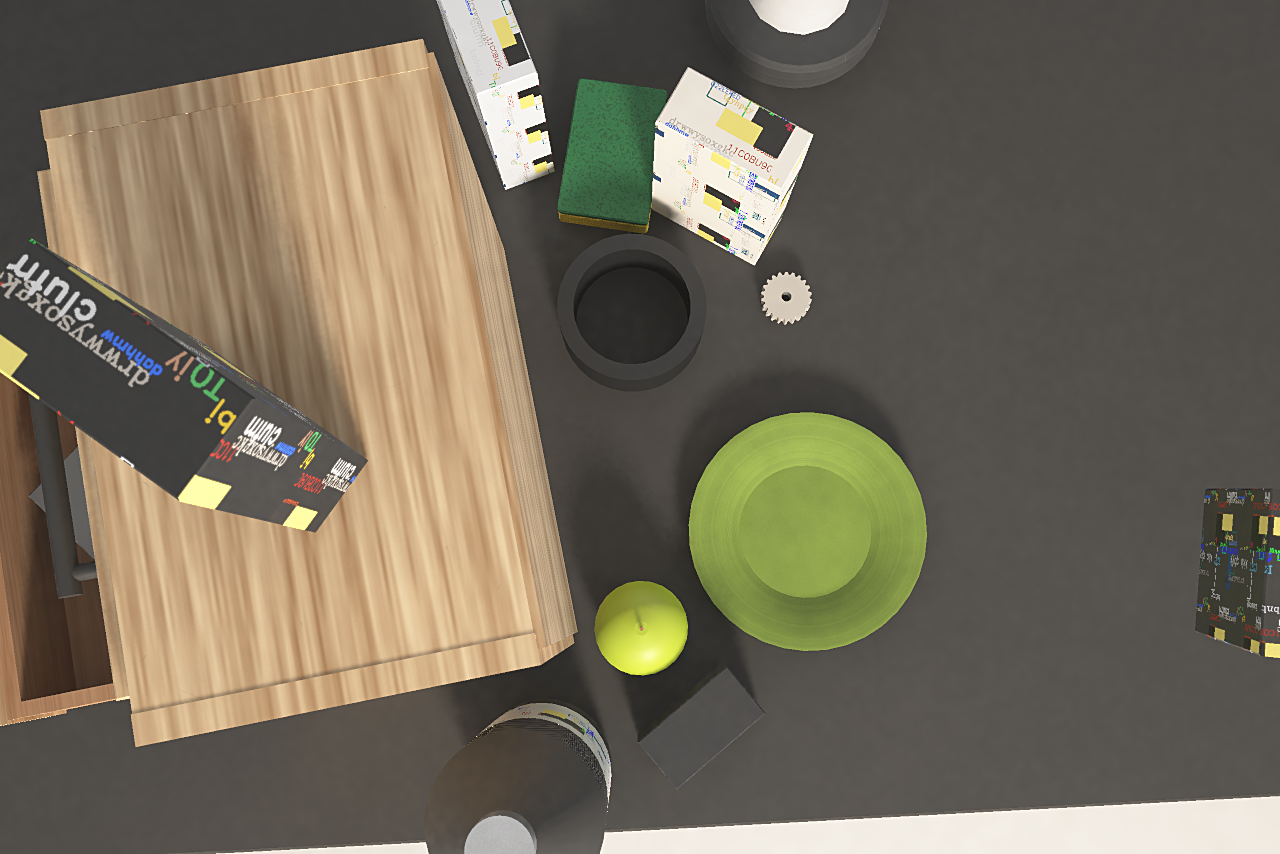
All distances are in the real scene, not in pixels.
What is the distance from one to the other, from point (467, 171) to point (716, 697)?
364 millimetres

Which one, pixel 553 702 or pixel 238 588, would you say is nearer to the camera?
pixel 238 588

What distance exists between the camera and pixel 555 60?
960mm

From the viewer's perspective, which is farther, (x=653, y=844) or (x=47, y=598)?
(x=653, y=844)

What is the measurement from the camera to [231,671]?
1.880 feet

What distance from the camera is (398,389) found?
1.932 feet

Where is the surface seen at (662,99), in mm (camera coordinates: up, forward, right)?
(222, 929, 15)

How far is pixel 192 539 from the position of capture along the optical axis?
580 mm

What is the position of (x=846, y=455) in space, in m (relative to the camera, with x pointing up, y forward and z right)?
(-0.019, 0.915, 0.138)

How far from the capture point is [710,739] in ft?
2.786

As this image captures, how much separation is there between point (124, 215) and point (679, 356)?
1.257ft

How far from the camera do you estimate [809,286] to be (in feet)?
3.053

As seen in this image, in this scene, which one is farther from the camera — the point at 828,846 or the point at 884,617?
the point at 828,846

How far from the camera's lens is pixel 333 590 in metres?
0.578

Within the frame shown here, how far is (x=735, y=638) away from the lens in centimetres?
91.0

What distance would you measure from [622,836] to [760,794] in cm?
73.7

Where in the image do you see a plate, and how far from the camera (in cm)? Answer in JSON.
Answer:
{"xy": [807, 531], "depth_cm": 91.5}

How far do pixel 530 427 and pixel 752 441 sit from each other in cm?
16.9
